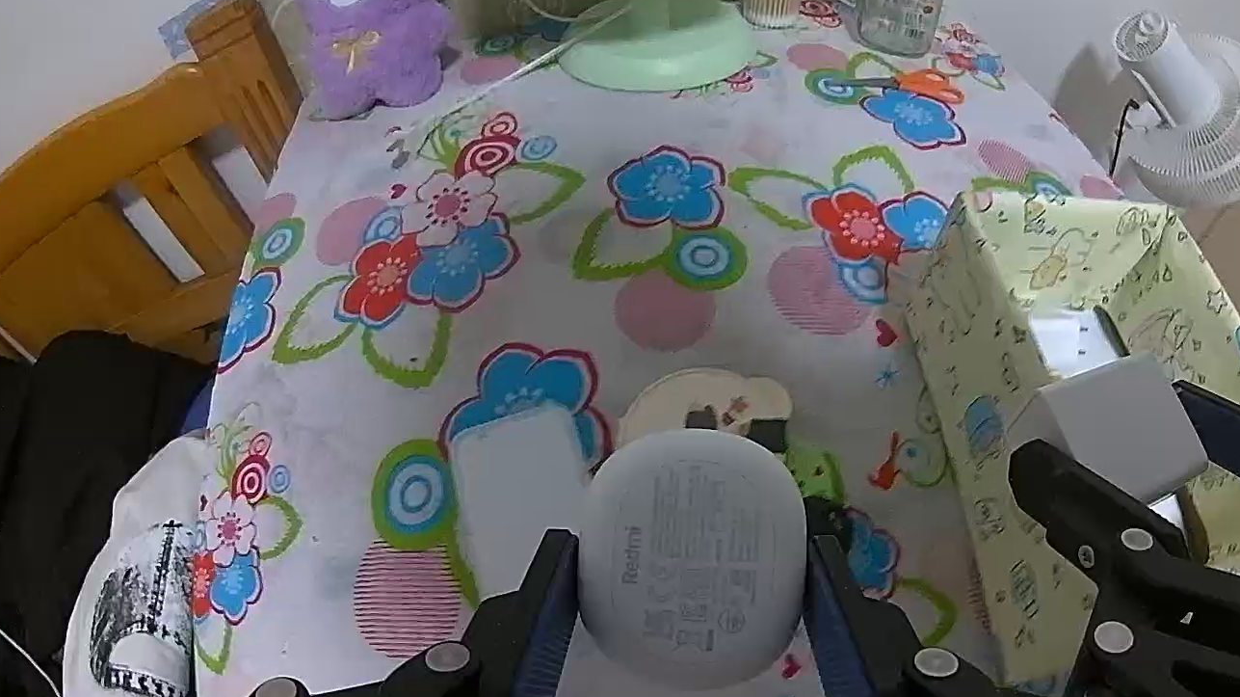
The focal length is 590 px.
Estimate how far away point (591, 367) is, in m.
0.306
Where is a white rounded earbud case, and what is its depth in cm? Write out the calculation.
Pixel: (692, 558)
Edges: (579, 556), (807, 562)
Size in pixels = √((807 - 579)² + (562 - 556)²) = 228 px
True size ≈ 4.3 cm
Distance = focal length · true size / size in pixels = 590 · 4.3 / 228 = 11.1 cm
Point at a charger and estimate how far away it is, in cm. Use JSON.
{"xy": [1112, 428], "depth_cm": 11.8}
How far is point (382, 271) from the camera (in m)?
0.343
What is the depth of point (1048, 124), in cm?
43.4
